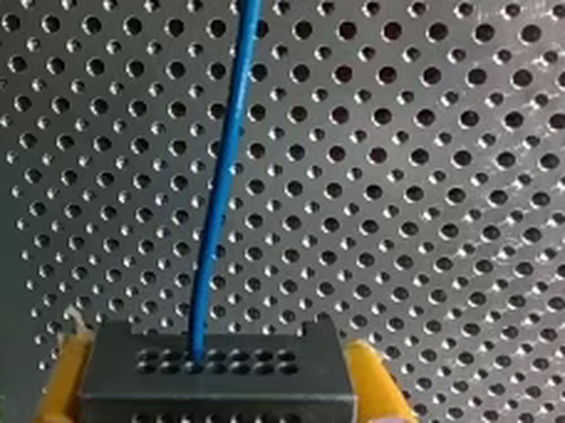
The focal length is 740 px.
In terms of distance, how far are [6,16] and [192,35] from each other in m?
0.091

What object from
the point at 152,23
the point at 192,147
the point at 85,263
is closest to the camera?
the point at 152,23

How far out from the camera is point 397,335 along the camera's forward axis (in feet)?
1.403

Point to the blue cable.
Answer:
(224, 149)

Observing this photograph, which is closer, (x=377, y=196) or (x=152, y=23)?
(x=152, y=23)

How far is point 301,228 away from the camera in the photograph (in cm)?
40.0

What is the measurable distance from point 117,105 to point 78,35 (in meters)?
0.038

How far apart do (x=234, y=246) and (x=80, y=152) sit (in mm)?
96

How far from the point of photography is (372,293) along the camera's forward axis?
0.416 m

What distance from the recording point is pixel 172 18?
354 millimetres

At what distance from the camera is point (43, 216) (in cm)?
40.4

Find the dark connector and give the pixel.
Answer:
[216, 374]

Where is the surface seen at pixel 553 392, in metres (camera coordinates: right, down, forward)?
(0.154, 0.103, 0.439)

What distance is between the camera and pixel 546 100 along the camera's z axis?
1.202 ft

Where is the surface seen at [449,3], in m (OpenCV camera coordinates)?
(0.073, -0.092, 0.347)

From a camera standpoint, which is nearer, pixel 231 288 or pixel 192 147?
pixel 192 147

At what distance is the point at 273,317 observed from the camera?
1.402ft

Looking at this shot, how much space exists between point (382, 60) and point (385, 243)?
0.099m

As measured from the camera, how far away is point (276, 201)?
0.399 meters
